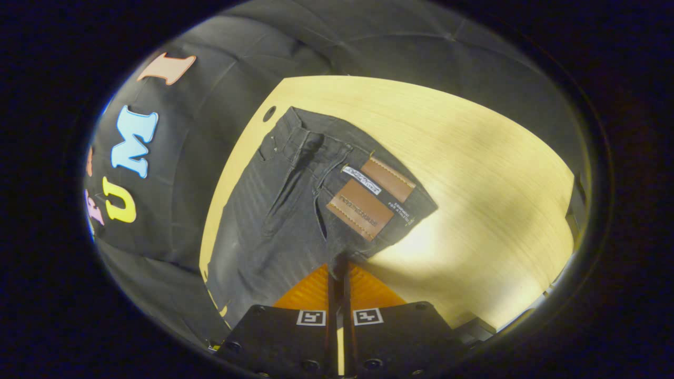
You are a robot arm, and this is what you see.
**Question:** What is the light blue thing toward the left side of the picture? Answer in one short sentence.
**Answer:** It is a light blue letter M.

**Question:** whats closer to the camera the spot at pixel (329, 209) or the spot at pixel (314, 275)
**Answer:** the spot at pixel (314, 275)

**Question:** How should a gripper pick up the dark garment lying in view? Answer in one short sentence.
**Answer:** Pinch a fold of the fabric or the waistband firmly and lift slowly, since the cloth is floppy.

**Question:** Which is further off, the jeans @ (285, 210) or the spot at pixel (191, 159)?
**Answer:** the spot at pixel (191, 159)

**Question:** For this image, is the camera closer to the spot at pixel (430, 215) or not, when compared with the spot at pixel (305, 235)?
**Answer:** yes

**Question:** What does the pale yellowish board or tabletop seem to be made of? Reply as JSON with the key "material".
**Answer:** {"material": "wood"}

